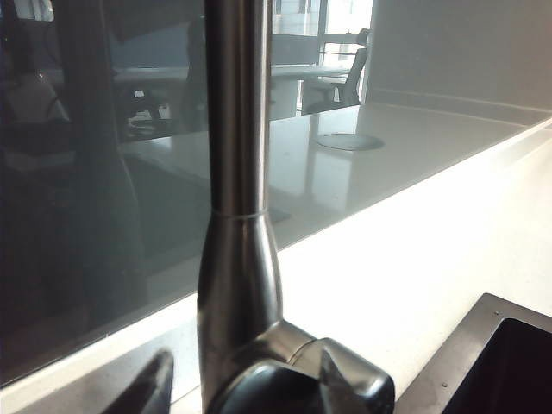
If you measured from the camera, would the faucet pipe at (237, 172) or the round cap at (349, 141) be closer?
the faucet pipe

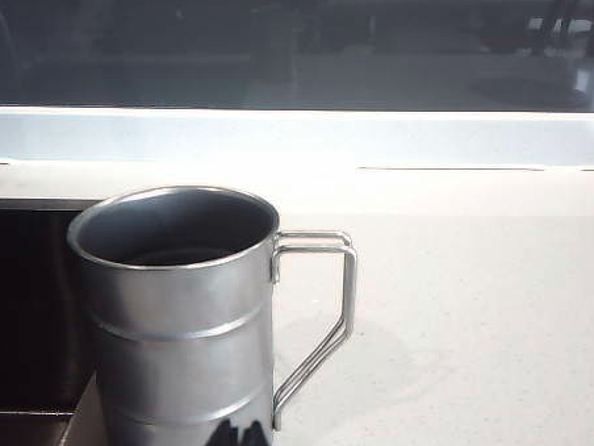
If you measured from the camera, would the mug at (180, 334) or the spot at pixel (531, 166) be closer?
the mug at (180, 334)

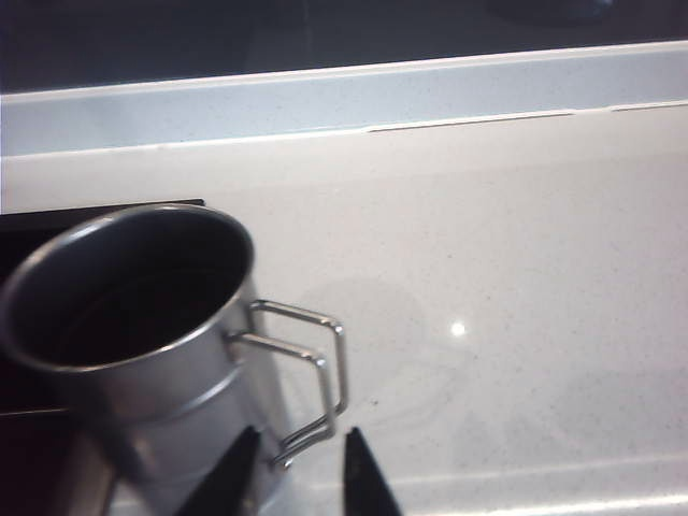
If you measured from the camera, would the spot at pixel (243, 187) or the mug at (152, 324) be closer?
the mug at (152, 324)

